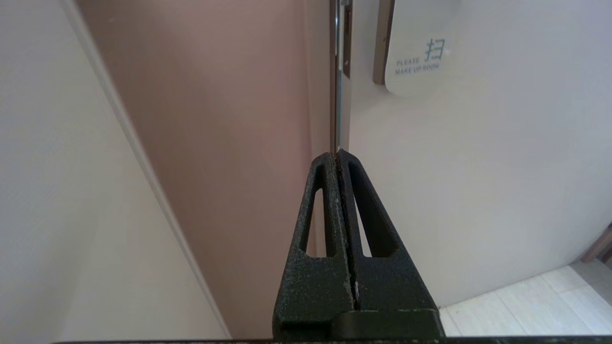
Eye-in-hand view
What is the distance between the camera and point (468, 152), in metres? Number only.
0.60
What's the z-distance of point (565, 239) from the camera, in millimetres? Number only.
976
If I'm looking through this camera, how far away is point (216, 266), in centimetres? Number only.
72
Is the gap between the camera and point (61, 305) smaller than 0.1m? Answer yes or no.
no
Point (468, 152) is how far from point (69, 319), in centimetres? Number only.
63
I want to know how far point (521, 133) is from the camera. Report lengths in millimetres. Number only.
607
